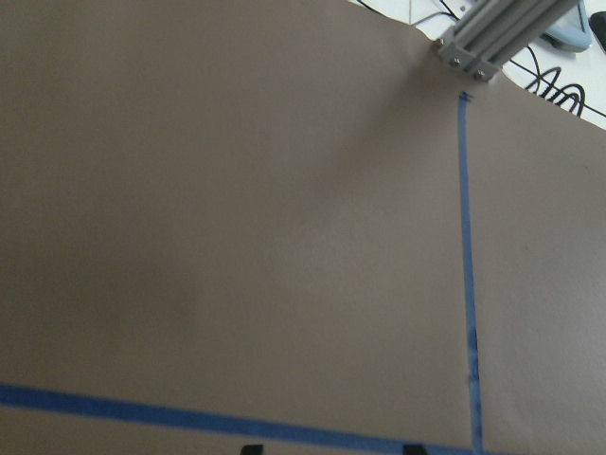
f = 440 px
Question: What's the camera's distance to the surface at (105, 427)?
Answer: 226 mm.

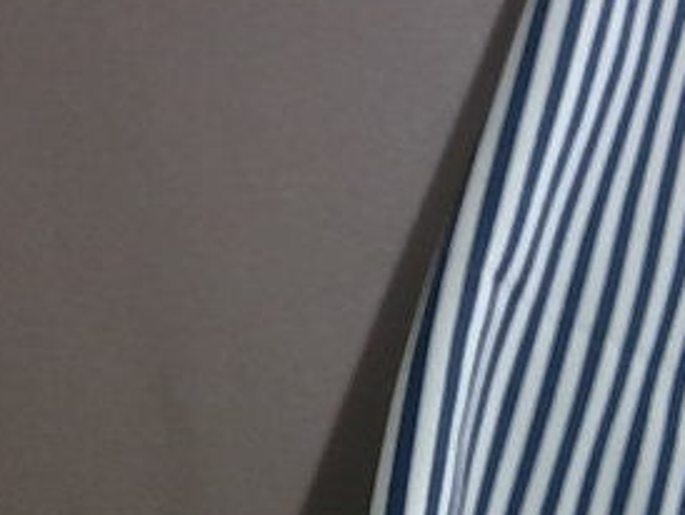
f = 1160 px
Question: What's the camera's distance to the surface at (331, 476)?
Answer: 188 mm.

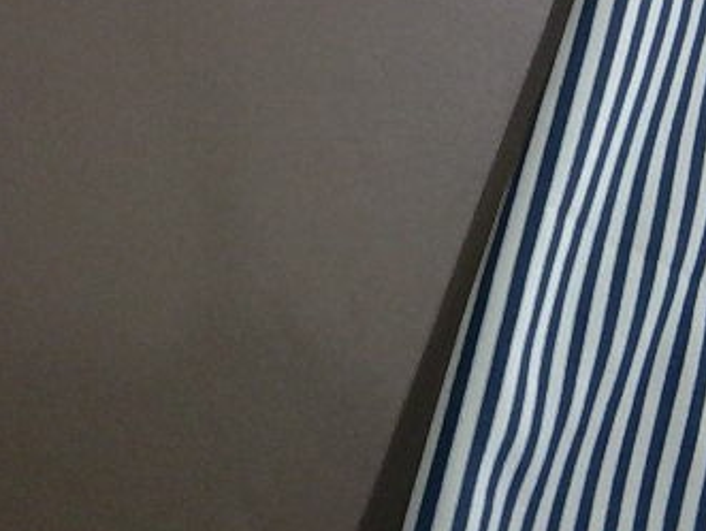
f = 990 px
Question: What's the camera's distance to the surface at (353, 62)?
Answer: 195 mm.

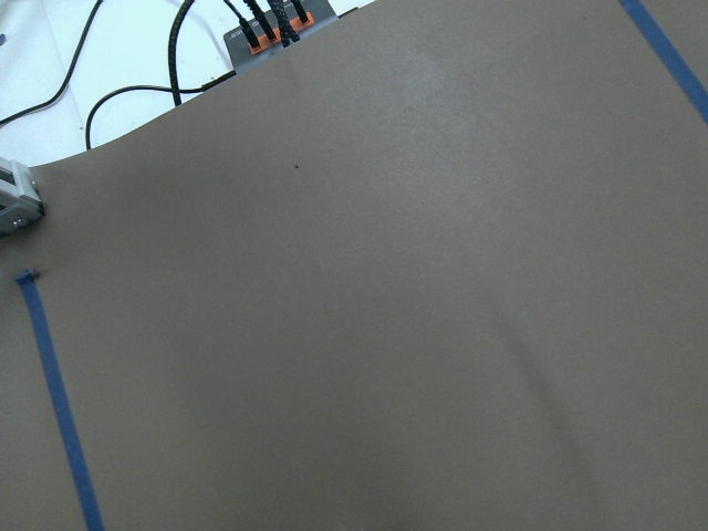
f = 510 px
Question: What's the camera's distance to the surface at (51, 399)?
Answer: 303 mm.

